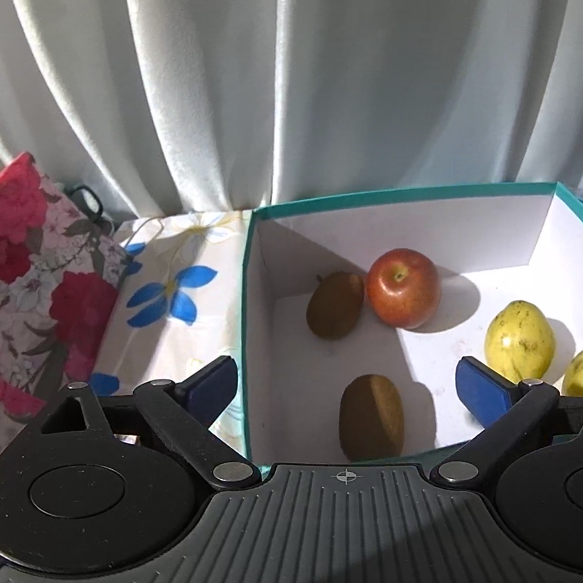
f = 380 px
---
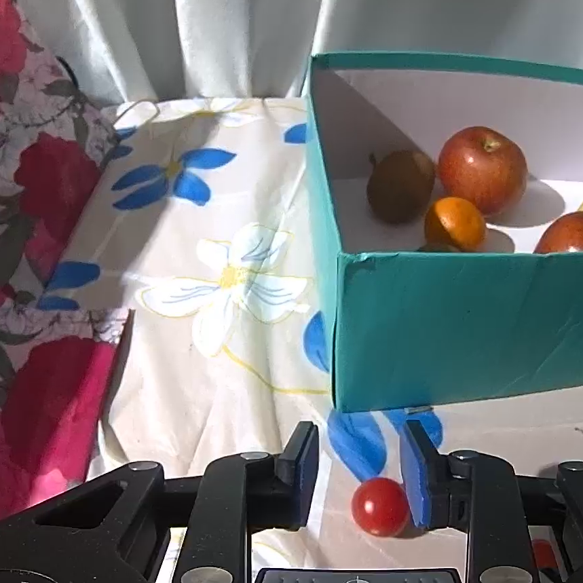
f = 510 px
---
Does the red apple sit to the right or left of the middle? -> right
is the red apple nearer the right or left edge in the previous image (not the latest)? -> right
